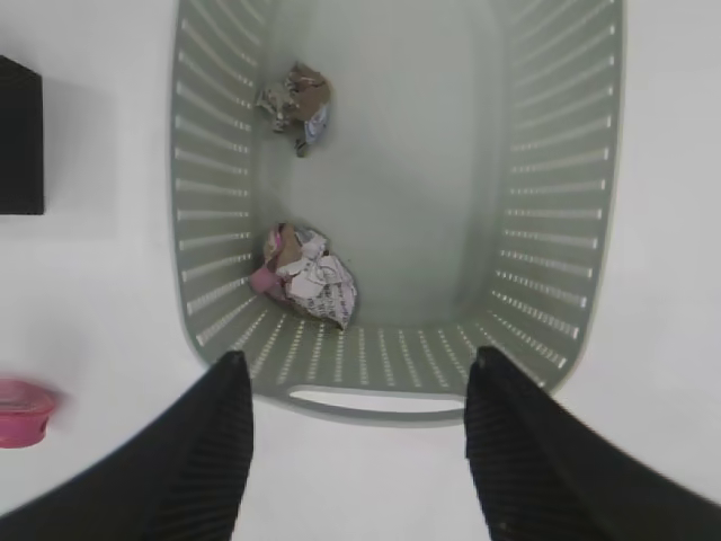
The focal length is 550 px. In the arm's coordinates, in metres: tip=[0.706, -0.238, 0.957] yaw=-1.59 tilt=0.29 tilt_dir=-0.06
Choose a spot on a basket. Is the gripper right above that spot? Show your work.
Basket: pixel (552, 225)
Spot straight below the gripper: (347, 255)
Gap right in the picture: about 0.087 m
Gap up in the picture: about 0.020 m
Picture right, in the arm's axes = (cos(yaw), sin(yaw)) = (cos(-1.59), sin(-1.59)) = (-0.019, -1.000)
Picture up, in the arm's axes = (-sin(yaw), cos(yaw)) = (1.000, -0.019)
Move = gap right * picture right + gap up * picture up = 0.087 * (-0.019, -1.000) + 0.020 * (1.000, -0.019) = (0.018, -0.087) m
New position = tip + move = (0.706, -0.238) + (0.018, -0.087) = (0.724, -0.325) m
Length of the move = sqrt(0.018^2 + (-0.087)^2) = 0.089 m
Lined up (within 0.02 m)? 0.089 >= 0.02, so no
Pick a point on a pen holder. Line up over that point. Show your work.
Pen holder: pixel (20, 135)
Spot straight below the gripper: (347, 255)
Gap right in the picture: about -0.151 m
Gap up in the picture: about 0.059 m
Picture right, in the arm's axes = (cos(yaw), sin(yaw)) = (cos(-1.59), sin(-1.59)) = (-0.019, -1.000)
Picture up, in the arm's axes = (-sin(yaw), cos(yaw)) = (1.000, -0.019)
Move = gap right * picture right + gap up * picture up = -0.151 * (-0.019, -1.000) + 0.059 * (1.000, -0.019) = (0.062, 0.150) m
New position = tip + move = (0.706, -0.238) + (0.062, 0.150) = (0.768, -0.088) m
Length of the move = sqrt(0.062^2 + 0.150^2) = 0.162 m
Lined up before the move (within 0.02 m)? 0.162 >= 0.02, so no
